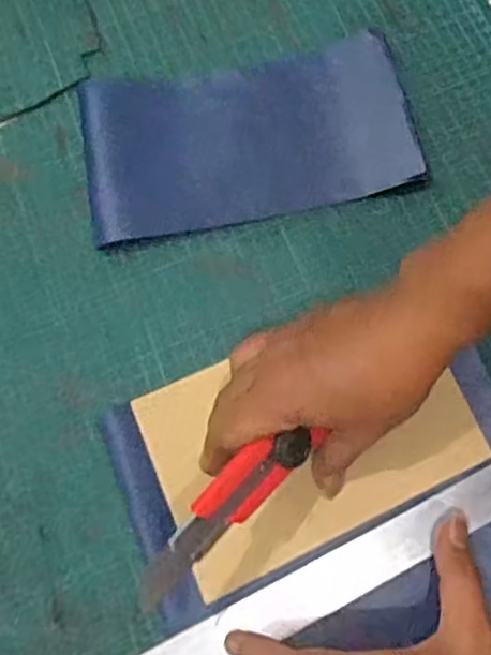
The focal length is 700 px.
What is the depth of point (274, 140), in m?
0.476
